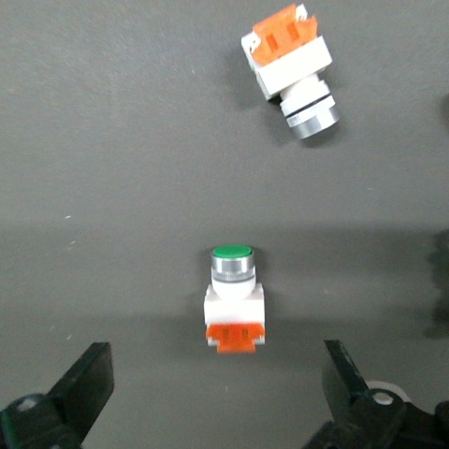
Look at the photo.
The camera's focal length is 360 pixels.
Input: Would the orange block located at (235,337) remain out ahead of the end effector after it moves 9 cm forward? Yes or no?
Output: No.
